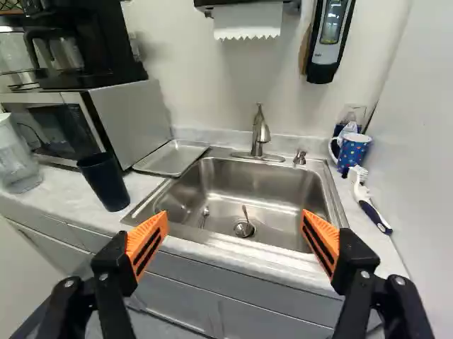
- What's the distance to the faucet from the camera position in centimetres? Format: JSON
- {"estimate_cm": 55.5}
- How far do you reckon the spoon is from the blue patterned mug in centimetres? Format: JSON
- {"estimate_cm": 49.4}
- Can you tell how far the flat metal tray is from the camera in centimetres? Format: JSON
- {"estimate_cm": 81.9}
